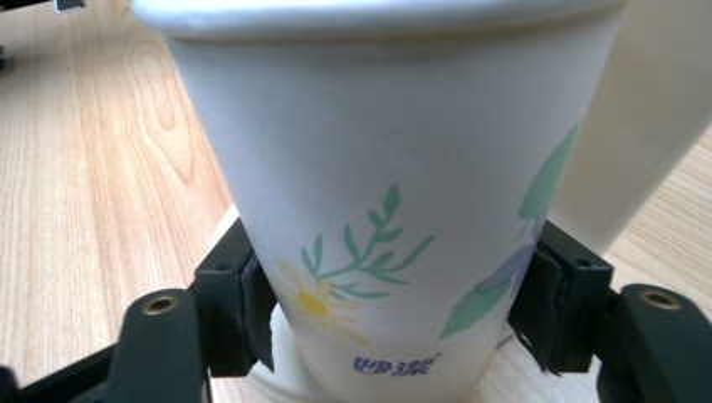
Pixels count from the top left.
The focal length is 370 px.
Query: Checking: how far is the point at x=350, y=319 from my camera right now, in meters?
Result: 0.062 m
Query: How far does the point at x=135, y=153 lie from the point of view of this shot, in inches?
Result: 7.3 in
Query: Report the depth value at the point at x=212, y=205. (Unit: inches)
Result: 6.3 in
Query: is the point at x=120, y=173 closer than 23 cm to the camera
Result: Yes
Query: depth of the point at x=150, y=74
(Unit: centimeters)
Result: 23.8 cm
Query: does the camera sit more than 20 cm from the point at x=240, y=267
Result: No
